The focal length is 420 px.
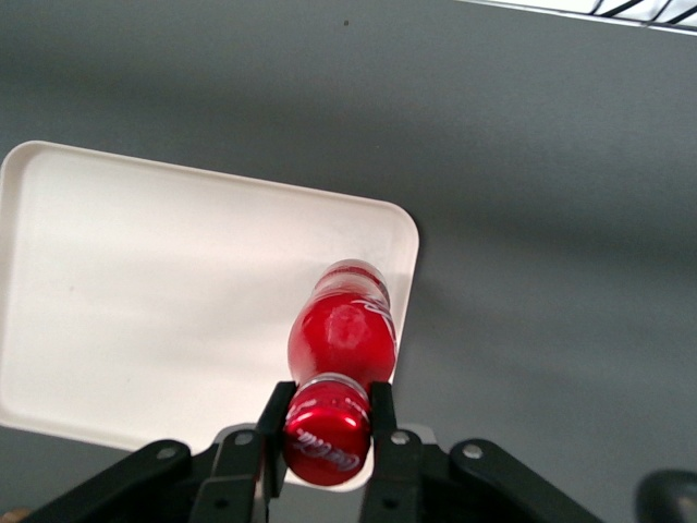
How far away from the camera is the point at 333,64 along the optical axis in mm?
366

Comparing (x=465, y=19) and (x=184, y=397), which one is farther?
(x=184, y=397)

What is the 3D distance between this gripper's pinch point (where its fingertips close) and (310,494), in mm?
300

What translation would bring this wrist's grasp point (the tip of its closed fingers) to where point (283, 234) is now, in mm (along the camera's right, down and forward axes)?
(-53, -78, 222)

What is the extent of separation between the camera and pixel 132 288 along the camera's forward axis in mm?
385

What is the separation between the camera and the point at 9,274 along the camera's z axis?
0.39m

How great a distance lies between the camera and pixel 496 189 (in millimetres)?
371

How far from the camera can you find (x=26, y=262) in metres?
0.39

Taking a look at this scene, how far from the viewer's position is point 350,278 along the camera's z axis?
249mm

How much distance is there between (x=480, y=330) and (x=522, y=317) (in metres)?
0.04

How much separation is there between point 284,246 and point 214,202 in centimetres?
7.5

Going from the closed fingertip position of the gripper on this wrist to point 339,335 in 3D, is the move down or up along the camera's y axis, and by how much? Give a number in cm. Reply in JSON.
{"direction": "up", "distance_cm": 2.2}

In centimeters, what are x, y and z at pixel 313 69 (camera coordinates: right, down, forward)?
(-3.6, -16.9, 36.7)

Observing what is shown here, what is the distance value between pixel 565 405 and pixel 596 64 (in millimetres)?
306

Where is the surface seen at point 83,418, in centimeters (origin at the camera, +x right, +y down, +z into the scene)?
(-25.8, 15.0, 39.7)

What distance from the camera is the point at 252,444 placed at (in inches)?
4.36

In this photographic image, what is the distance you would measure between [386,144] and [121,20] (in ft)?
0.85

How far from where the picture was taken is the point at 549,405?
0.39 metres

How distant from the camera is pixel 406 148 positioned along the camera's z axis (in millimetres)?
370

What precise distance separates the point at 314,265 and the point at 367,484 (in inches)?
11.72

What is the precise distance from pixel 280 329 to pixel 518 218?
0.24 meters

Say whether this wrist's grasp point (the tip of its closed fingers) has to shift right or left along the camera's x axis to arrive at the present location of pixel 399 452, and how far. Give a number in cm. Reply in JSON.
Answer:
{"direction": "right", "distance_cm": 2.1}

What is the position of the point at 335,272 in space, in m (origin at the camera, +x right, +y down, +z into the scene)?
(-0.011, 0.007, 0.274)
